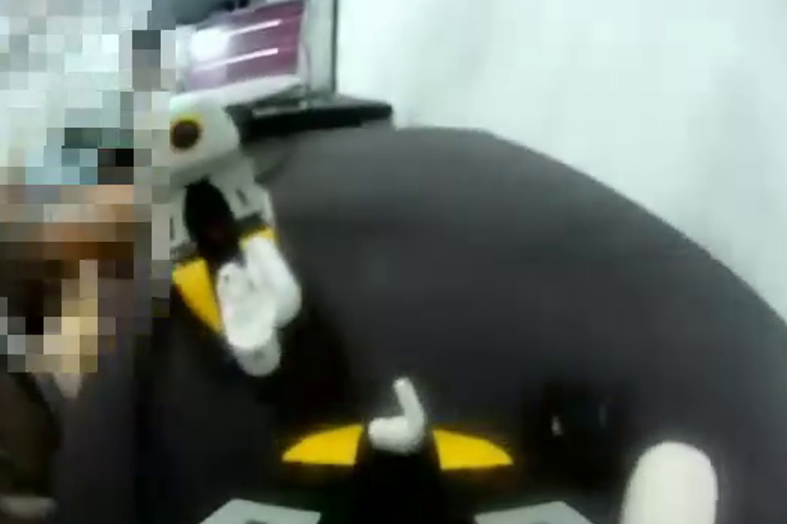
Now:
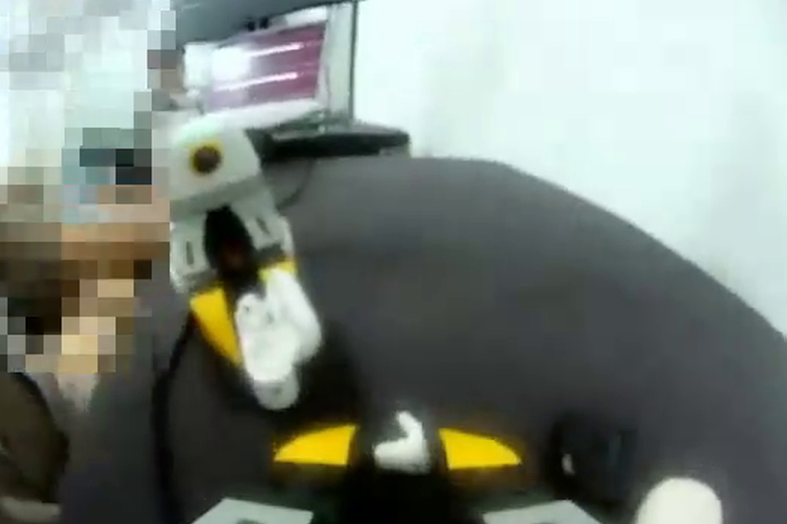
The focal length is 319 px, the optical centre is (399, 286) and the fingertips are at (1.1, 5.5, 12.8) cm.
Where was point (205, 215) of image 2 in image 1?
[185, 190]
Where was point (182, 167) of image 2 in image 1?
[162, 144]
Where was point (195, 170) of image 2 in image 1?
[175, 146]
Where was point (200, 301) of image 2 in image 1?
[182, 272]
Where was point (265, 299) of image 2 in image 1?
[245, 268]
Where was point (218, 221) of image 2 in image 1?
[198, 196]
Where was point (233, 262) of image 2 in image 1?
[214, 235]
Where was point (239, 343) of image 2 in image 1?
[221, 311]
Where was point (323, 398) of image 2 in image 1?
[310, 371]
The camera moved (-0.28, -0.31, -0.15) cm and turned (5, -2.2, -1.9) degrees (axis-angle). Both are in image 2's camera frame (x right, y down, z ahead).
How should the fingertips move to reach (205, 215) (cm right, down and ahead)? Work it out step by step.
In image 1: (185, 190)
Lens distortion: too large to triangulate
Depth ≈ 20.2 cm
Right of the camera ≈ -14.5 cm
Down from the camera ≈ -5.3 cm
Offset = (right, down, depth) - fingertips = (-14.5, -5.3, 20.2) - (1.1, 5.5, 12.8) = (-15.6, -10.8, 7.4) cm
Between the fingers? no
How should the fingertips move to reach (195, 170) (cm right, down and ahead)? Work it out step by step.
In image 1: (175, 146)
Lens distortion: too large to triangulate
Depth ≈ 17.7 cm
Right of the camera ≈ -14.0 cm
Down from the camera ≈ -8.0 cm
Offset = (right, down, depth) - fingertips = (-14.0, -8.0, 17.7) - (1.1, 5.5, 12.8) = (-15.1, -13.5, 4.9) cm
Between the fingers? no
